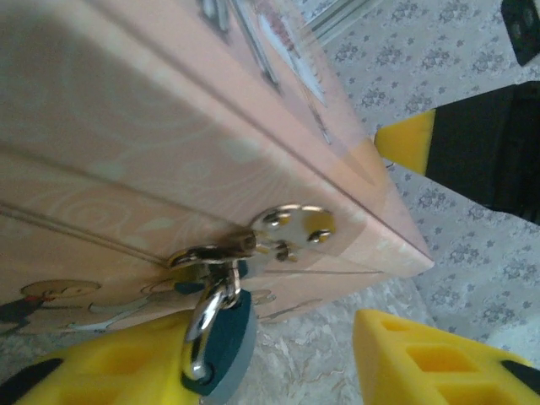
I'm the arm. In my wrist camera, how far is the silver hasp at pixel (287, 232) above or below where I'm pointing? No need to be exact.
up: 4 centimetres
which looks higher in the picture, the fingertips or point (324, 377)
the fingertips
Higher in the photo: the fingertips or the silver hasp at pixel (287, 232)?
the silver hasp at pixel (287, 232)
